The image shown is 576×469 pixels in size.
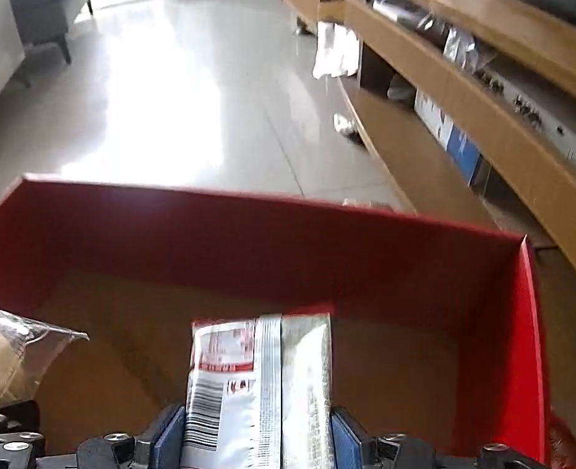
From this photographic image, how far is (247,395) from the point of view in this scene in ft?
0.396

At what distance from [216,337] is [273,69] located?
1.190 meters

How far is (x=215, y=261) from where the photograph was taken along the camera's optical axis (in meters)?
0.237

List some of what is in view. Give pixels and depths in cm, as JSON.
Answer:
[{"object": "red box", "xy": [529, 338], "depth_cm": 15.4}, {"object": "long sachet", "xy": [260, 431], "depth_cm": 11.5}]

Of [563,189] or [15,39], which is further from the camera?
[15,39]

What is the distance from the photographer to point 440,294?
0.215m

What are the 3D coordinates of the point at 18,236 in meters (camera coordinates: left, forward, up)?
(0.151, 0.231, 0.004)

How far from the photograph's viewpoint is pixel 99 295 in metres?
0.250

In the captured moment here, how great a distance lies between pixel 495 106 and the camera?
376 millimetres

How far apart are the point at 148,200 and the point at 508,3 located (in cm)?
45.5

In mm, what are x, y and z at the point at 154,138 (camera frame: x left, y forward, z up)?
(278, 941, 209)

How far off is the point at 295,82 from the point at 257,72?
131 millimetres

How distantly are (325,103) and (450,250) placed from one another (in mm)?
893

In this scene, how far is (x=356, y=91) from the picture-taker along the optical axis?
800 millimetres

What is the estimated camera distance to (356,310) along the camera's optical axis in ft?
0.765

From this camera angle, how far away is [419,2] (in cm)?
43.1

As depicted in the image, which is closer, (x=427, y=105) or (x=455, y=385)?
(x=455, y=385)

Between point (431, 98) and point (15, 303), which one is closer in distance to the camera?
point (15, 303)
